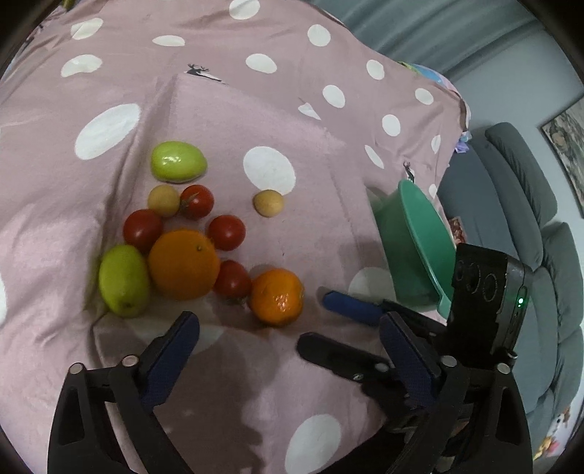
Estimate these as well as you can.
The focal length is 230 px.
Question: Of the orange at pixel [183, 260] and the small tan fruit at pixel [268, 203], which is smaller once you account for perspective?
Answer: The small tan fruit

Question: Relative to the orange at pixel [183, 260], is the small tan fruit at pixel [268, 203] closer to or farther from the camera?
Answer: Farther

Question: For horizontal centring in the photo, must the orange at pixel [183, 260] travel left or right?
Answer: Right

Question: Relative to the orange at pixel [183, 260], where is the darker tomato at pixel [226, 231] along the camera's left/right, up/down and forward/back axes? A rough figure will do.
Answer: 12mm to the right, then 20mm up, then 46mm forward

